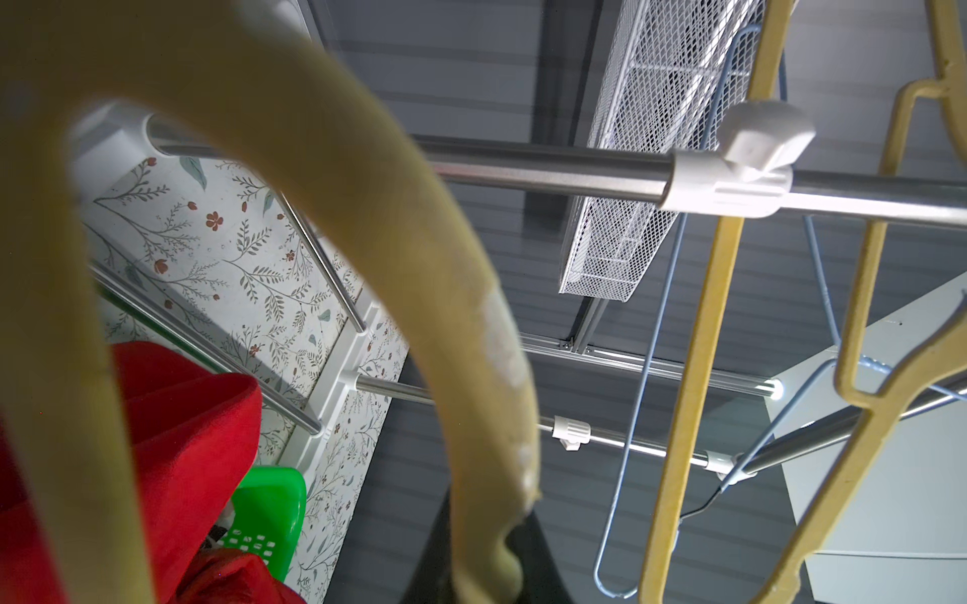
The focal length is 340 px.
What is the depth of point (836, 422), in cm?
30.6
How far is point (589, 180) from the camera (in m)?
0.168
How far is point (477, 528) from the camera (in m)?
0.072
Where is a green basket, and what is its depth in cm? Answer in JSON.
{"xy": [257, 531], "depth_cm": 33.9}
